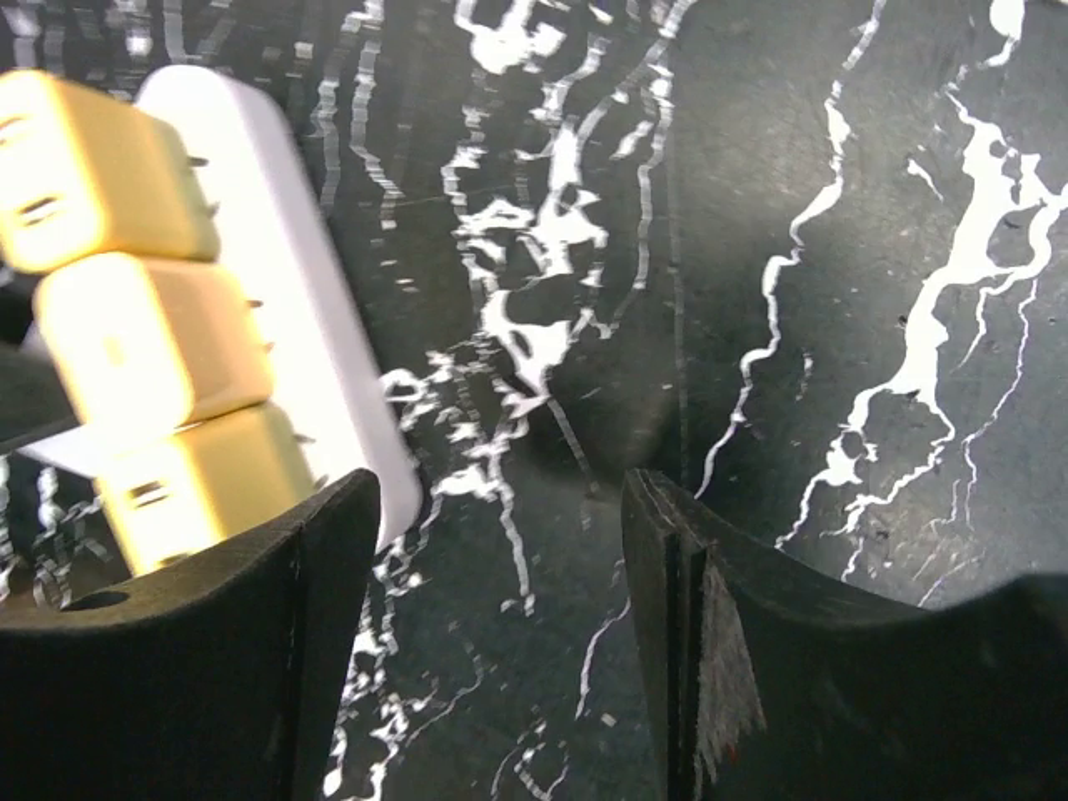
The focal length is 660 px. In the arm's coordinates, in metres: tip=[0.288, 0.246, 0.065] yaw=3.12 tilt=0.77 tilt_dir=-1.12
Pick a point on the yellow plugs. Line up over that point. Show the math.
Yellow plugs: at (151, 334)
Where the gripper would land: (572, 431)
Gap right in the image ≈ -0.076 m
Gap up in the image ≈ 0.031 m
Image right, in the arm's axes = (cos(yaw), sin(yaw)) = (cos(3.12), sin(3.12)) = (-1.000, 0.022)
Image up, in the arm's axes = (-sin(yaw), cos(yaw)) = (-0.022, -1.000)
Move = gap right × image right + gap up × image up = -0.076 × (-1.000, 0.022) + 0.031 × (-0.022, -1.000) = (0.075, -0.033) m
Target = tip + move = (0.288, 0.246) + (0.075, -0.033) = (0.363, 0.213) m
Length of the move = √(0.075² + (-0.033)²) = 0.082 m
Already lined up (within 0.02 m)? 0.082 ≥ 0.02, so no
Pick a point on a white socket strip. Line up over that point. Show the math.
White socket strip: at (309, 317)
Where the gripper would land: (572, 431)
Gap right in the image ≈ -0.069 m
Gap up in the image ≈ 0.033 m
Image right, in the arm's axes = (cos(yaw), sin(yaw)) = (cos(3.12), sin(3.12)) = (-1.000, 0.022)
Image up, in the arm's axes = (-sin(yaw), cos(yaw)) = (-0.022, -1.000)
Move = gap right × image right + gap up × image up = -0.069 × (-1.000, 0.022) + 0.033 × (-0.022, -1.000) = (0.068, -0.035) m
Target = tip + move = (0.288, 0.246) + (0.068, -0.035) = (0.356, 0.211) m
Length of the move = √(0.068² + (-0.035)²) = 0.076 m
Already lined up (within 0.02 m)? 0.076 ≥ 0.02, so no
